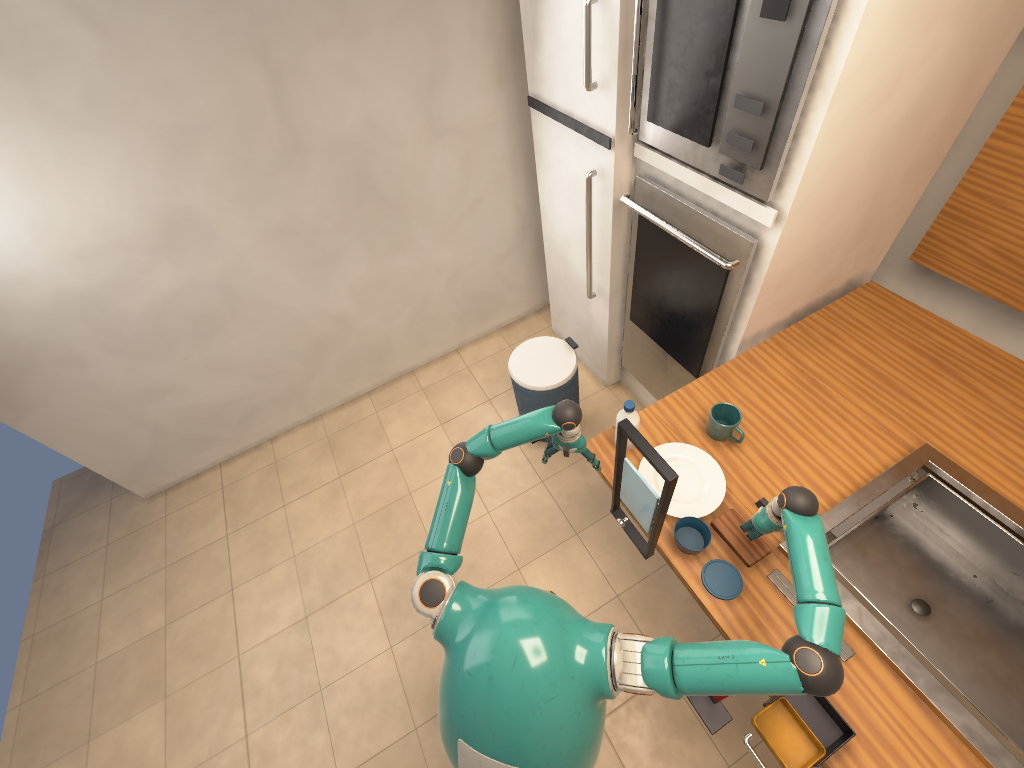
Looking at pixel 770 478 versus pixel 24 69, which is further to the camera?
pixel 24 69

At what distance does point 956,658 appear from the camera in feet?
3.733

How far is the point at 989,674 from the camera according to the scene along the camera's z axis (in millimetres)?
1110

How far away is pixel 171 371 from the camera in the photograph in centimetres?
225.5

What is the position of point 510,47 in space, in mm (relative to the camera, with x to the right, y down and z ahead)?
(-7, -1534, 2020)

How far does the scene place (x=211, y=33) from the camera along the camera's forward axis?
1.544 meters

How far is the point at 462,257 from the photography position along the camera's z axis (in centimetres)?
263.5

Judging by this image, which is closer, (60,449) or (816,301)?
(816,301)

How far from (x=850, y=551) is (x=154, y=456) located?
3281 mm

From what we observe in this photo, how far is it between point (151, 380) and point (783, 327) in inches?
115.52

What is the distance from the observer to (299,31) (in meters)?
1.648

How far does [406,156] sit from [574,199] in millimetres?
830

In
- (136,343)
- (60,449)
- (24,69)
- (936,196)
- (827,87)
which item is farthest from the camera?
(60,449)

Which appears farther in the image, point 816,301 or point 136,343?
point 136,343

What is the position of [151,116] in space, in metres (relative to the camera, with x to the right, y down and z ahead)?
(-1.309, -0.971, 1.609)

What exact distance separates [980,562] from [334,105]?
2.706m

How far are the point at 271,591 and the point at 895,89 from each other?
3019 mm

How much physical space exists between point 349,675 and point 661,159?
2435 mm

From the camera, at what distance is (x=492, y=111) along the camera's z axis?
2167mm

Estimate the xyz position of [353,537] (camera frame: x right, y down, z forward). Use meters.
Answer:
(-0.839, 0.813, 2.346)

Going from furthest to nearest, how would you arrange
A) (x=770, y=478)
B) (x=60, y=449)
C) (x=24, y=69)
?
(x=60, y=449)
(x=24, y=69)
(x=770, y=478)

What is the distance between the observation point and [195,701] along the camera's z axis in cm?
197.2

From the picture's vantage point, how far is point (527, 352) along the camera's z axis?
227.9cm
